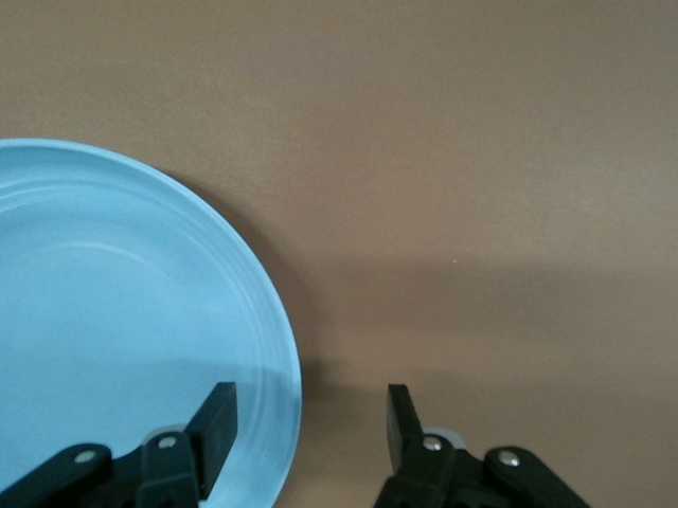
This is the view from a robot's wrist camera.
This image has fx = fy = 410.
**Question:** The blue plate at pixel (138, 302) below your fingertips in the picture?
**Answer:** no

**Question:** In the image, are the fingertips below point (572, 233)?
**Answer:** yes

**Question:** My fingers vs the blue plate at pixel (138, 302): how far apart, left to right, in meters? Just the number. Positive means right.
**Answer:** -0.075

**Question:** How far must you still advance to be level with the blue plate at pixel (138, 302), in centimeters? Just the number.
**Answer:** 1.5

